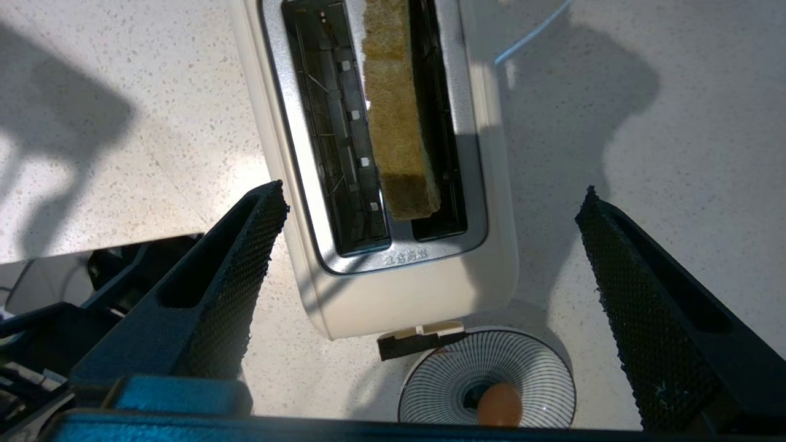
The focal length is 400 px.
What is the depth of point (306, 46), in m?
0.191
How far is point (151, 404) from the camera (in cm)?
5.5
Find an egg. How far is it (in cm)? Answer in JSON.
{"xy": [500, 399], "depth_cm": 37.7}
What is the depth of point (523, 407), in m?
0.405
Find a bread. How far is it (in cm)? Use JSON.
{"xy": [408, 182], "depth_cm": 13.0}
